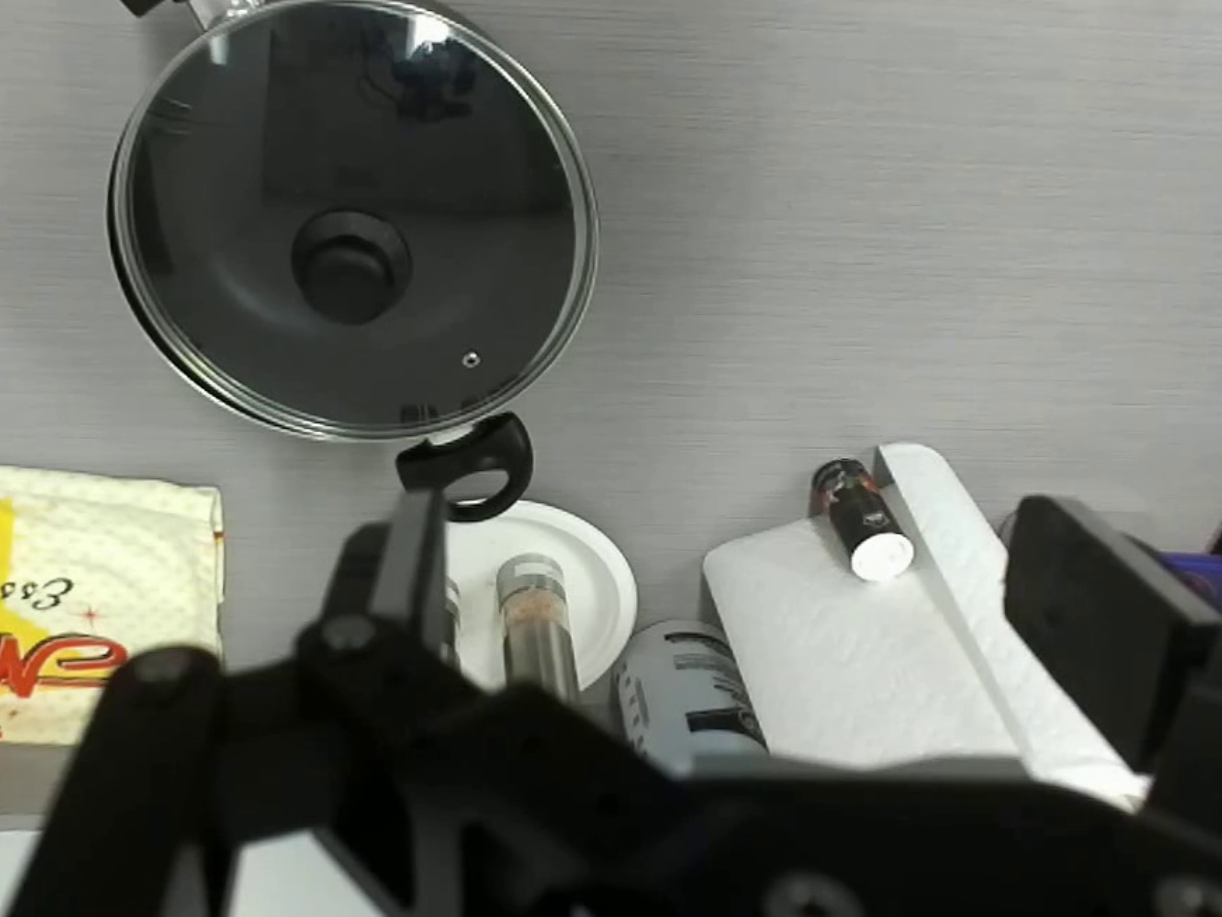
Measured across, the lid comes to 9 in.
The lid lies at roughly 22 in from the camera.
